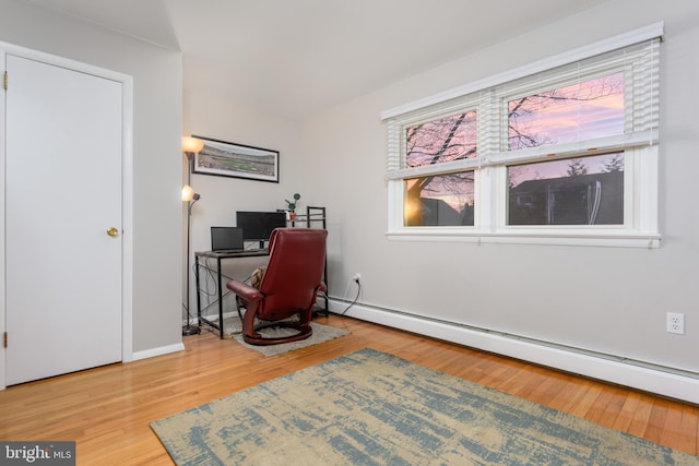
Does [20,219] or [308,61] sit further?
[308,61]

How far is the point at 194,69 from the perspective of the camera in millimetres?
3043

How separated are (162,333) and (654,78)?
12.4ft

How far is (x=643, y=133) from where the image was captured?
2.02m

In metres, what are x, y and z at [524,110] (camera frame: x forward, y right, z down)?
(2.63, 1.36, -0.95)

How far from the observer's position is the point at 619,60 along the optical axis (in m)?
2.14

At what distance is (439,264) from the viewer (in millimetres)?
3061

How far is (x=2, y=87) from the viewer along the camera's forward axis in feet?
6.78

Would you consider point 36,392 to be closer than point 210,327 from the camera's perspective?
Yes

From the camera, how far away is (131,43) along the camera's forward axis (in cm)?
252

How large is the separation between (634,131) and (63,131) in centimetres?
365

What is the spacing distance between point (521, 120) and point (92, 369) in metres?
3.66

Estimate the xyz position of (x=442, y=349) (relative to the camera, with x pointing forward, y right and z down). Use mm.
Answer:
(2795, 772, 966)

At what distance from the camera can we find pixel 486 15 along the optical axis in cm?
229

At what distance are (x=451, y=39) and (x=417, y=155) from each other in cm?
104

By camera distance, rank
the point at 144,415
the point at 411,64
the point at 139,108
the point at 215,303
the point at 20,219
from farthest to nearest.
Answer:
the point at 215,303, the point at 411,64, the point at 139,108, the point at 20,219, the point at 144,415

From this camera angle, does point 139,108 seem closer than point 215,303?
Yes

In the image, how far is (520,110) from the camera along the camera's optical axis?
8.70ft

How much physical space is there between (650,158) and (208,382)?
305 cm

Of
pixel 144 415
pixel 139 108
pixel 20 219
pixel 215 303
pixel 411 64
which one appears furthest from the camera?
pixel 215 303

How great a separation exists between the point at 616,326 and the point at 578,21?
2.03 m

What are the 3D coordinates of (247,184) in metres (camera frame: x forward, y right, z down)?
(3.96, -1.19, -0.56)

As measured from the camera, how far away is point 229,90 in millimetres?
3504
